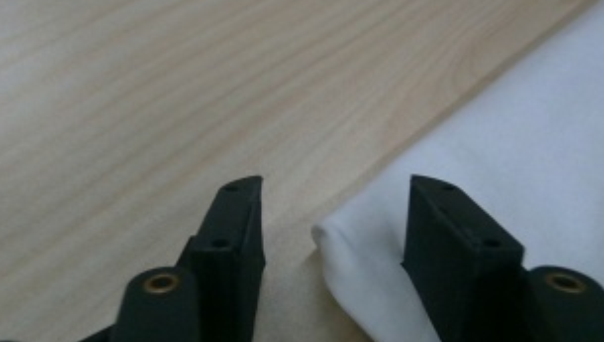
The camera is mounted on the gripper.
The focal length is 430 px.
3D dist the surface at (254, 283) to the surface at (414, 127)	78mm.
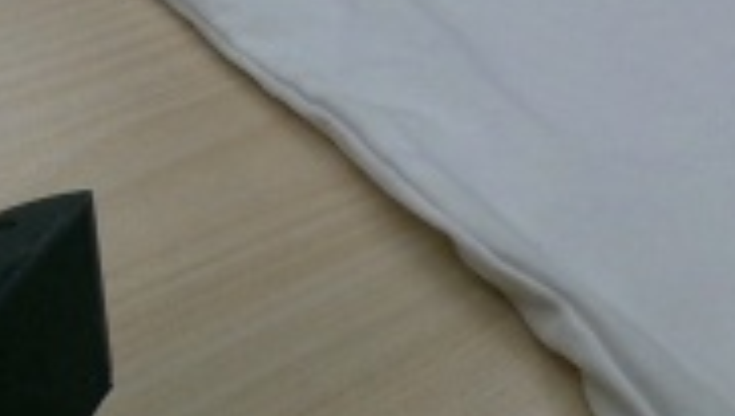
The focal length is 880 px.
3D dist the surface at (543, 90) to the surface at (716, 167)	41mm.
